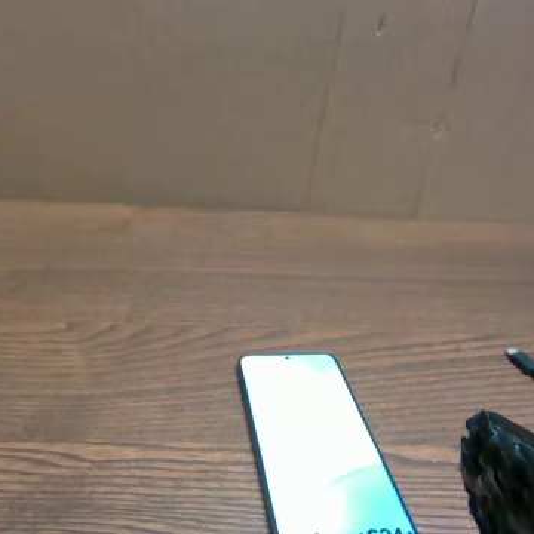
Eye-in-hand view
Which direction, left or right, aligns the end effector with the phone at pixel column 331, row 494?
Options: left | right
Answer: right
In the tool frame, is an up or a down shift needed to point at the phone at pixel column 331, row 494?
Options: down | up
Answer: down
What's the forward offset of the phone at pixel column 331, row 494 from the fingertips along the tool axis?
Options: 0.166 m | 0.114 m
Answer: 0.114 m
